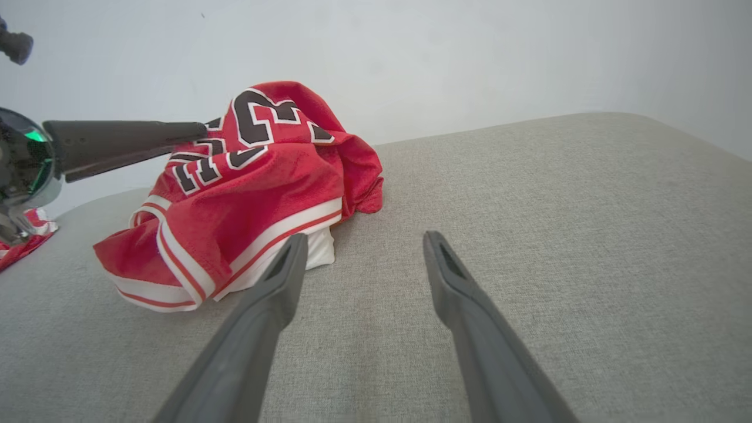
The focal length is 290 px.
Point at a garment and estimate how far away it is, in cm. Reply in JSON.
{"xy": [265, 183], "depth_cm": 18.6}
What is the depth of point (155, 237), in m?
0.213
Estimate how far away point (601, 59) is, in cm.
53.8
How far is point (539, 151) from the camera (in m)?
0.333
